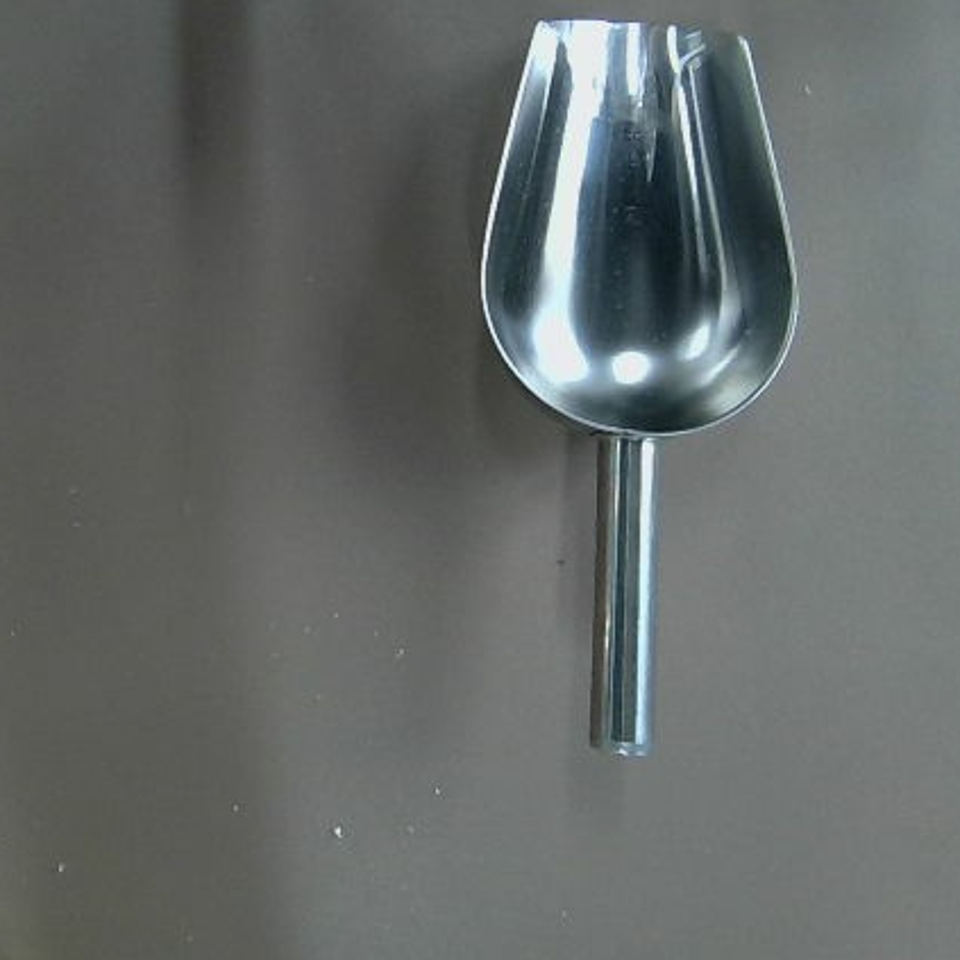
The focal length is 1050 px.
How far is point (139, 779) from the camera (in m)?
0.36
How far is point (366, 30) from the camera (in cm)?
36.2
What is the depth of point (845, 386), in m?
0.36
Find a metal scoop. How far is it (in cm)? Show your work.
Location: (638, 282)
Edges: (640, 23), (640, 754)
Apparent size = 754 - 23 = 731 px
Actual size ≈ 23.3 cm
Distance from the camera = focal length * actual size / apparent size = 1050 * 23.3 / 731 = 33.5 cm
